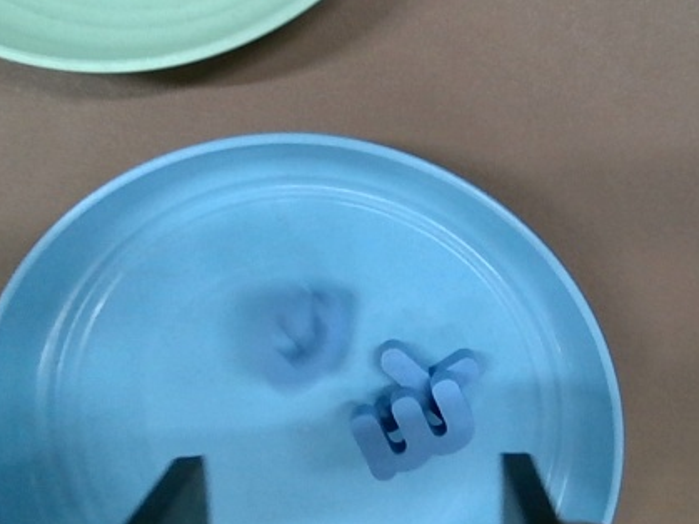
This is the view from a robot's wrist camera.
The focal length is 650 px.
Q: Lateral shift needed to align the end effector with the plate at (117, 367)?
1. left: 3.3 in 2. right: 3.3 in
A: 1
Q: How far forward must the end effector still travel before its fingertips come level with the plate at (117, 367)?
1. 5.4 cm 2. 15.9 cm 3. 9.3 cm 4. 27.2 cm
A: 1
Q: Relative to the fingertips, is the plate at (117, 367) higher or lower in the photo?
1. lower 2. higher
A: 2
